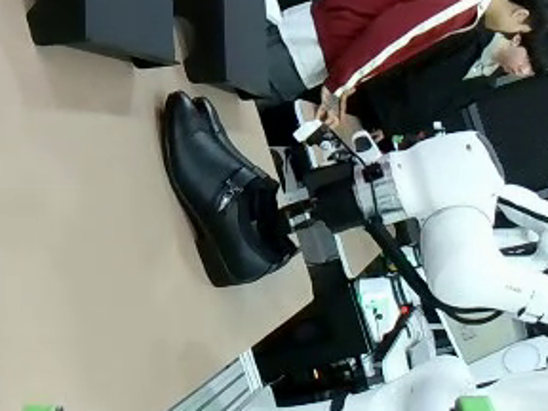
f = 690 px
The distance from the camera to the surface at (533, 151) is 4.362 m.
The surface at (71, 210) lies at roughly 0.656 m from the camera.
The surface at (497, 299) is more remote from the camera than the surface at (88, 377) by 0.191 m.
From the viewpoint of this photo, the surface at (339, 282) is 2.236 m away.
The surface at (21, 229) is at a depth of 0.573 m.
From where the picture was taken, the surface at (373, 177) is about 0.856 m away.
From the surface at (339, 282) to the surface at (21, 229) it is 1.734 m.
